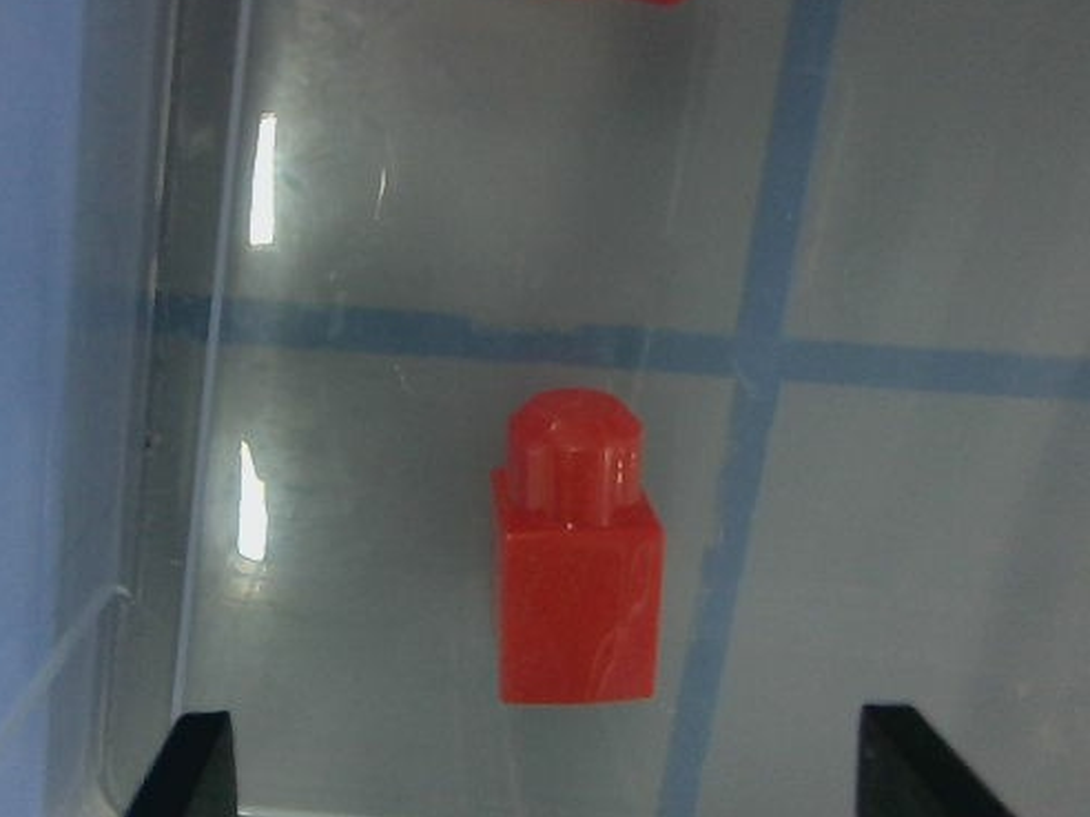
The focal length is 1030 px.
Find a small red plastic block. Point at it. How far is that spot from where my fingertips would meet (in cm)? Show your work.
Where the fingertips would meet: at (539, 731), depth ≈ 16.0 cm
Small red plastic block: at (577, 583), depth ≈ 19.4 cm
Forward = object depth - fingertip depth = 19.4 - 16.0 = 3.4 cm
Right of the fingertips ≈ 1.0 cm
Down from the fingertips ≈ -1.6 cm
Straight-line distance = √(forward² + right² + down²) = √(3.4² + 1.0² + (-1.6)²) = 3.9 cm
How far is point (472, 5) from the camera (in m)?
0.20
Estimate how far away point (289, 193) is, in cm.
20.7
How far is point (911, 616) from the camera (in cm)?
24.6
